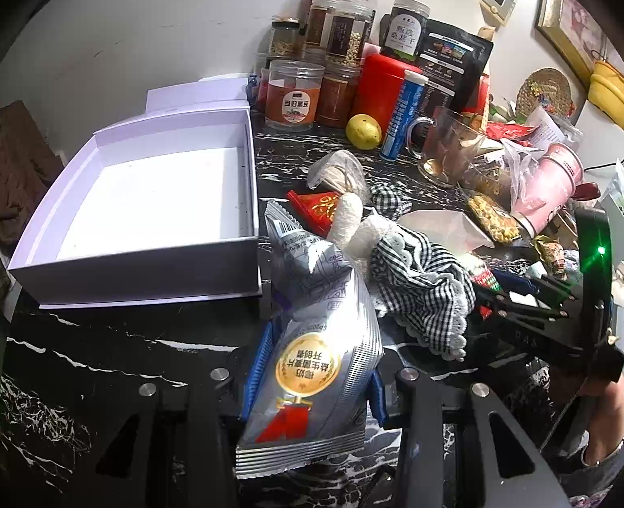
(1) Tell me which of the silver packet at pixel (312, 377) and the white box at pixel (135, 267) is more distant from the lens.
Solution: the white box
(2) Pixel (202, 441) and pixel (457, 269): which of them is farther from the lens?
Solution: pixel (457, 269)
(3) So which is further, pixel (439, 371) or pixel (126, 410)?
Solution: pixel (439, 371)
